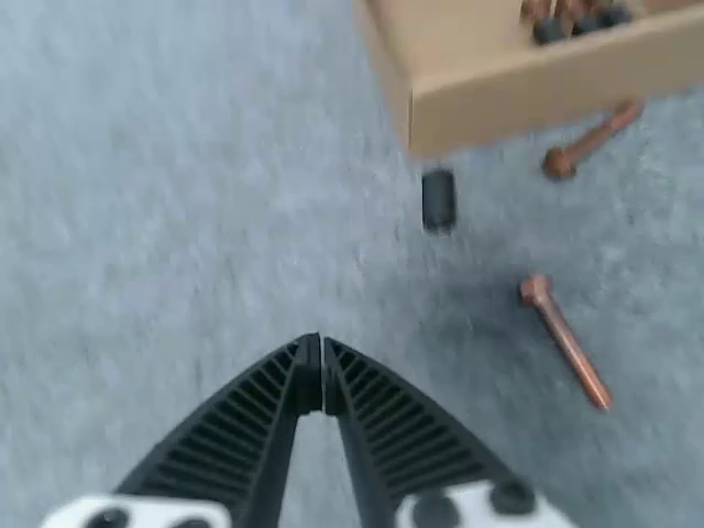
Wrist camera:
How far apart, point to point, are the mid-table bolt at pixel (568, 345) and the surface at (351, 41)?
24.9 centimetres.

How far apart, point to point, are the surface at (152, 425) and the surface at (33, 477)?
6.7 centimetres.

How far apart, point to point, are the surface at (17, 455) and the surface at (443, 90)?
29.5 centimetres.

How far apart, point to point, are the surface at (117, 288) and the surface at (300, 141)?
14.5 centimetres.

